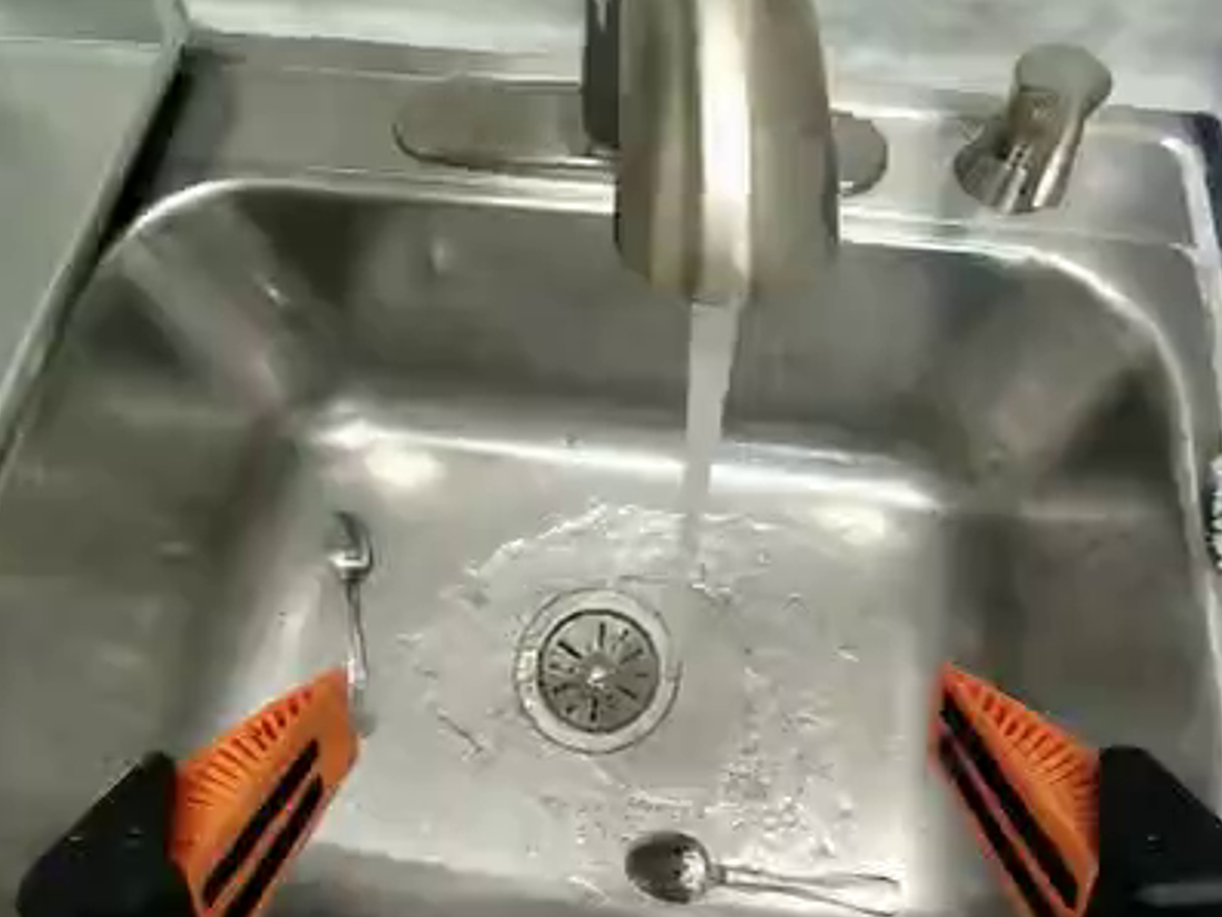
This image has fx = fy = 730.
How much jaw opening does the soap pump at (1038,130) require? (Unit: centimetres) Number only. 4.1
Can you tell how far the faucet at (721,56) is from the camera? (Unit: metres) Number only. 0.148
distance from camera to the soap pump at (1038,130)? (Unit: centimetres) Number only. 33.9
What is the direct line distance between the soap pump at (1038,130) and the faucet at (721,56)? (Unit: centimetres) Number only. 27.0
